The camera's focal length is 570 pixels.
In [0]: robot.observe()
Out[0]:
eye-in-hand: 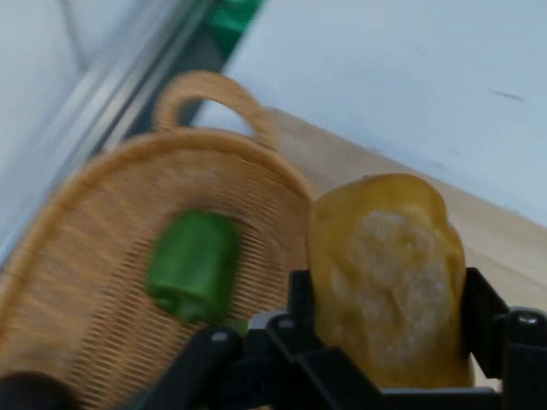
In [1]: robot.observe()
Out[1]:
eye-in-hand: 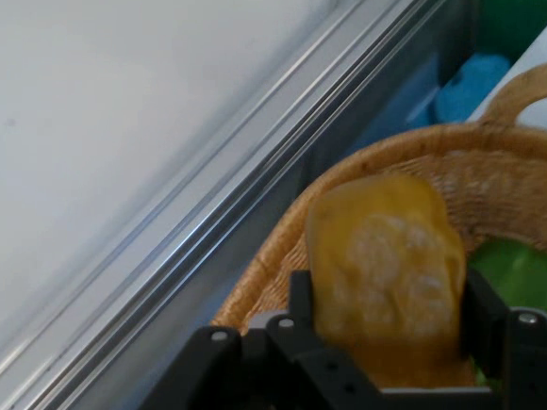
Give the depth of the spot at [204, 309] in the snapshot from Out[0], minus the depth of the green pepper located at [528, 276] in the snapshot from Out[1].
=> 3.9 inches
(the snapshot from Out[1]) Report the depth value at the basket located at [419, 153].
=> ~14.9 inches
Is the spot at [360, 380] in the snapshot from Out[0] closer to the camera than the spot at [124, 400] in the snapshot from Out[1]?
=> yes
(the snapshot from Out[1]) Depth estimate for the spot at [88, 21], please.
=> ~15.4 inches
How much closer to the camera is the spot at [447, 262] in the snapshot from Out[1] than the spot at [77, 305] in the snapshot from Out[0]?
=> 12.9 inches
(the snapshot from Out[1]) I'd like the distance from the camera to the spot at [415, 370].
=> ~6.1 inches
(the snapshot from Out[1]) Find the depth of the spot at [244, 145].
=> ~20.8 inches
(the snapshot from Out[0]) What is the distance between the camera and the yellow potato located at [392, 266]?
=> ~6.3 inches
